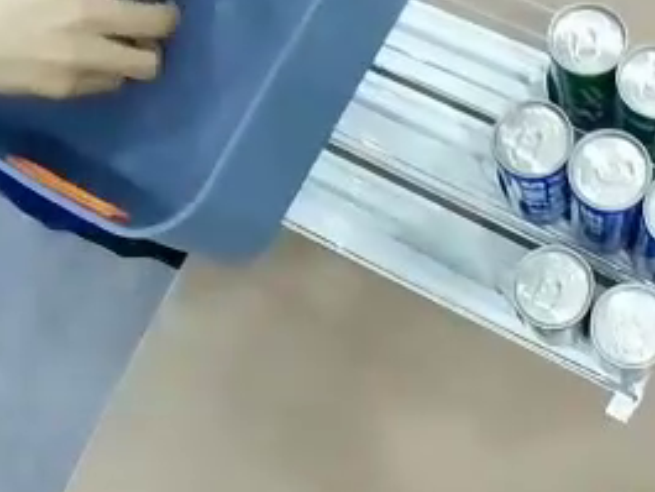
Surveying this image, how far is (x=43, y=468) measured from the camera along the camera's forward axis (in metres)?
1.739

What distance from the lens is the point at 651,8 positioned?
68.0cm

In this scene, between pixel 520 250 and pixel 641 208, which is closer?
pixel 641 208

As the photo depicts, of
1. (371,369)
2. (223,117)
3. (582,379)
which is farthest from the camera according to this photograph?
(371,369)

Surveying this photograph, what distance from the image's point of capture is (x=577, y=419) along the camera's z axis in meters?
0.637

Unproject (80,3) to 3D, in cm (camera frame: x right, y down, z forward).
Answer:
(-12.8, -12.5, 43.7)

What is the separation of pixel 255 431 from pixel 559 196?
0.999ft

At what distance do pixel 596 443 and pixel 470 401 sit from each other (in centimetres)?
10.1

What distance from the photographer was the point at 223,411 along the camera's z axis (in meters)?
0.714

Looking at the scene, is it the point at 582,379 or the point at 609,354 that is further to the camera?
the point at 582,379

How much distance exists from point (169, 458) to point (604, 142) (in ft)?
1.409

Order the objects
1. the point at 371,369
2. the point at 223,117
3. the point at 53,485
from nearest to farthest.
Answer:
the point at 223,117 → the point at 371,369 → the point at 53,485

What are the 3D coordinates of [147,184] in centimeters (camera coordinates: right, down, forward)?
(-10.7, -3.7, 52.3)

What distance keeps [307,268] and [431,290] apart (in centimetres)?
10.4

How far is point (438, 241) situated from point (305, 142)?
9.87 inches

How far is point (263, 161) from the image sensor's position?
43.2cm

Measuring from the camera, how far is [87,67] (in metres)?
0.459

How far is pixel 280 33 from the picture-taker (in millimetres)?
517

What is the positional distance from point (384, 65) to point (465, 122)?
0.087m

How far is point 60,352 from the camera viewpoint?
178.6 cm

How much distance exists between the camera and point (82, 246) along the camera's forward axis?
1824mm

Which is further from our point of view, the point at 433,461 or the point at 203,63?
the point at 433,461

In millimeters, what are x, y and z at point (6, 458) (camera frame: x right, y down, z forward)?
(-680, 446, 1766)
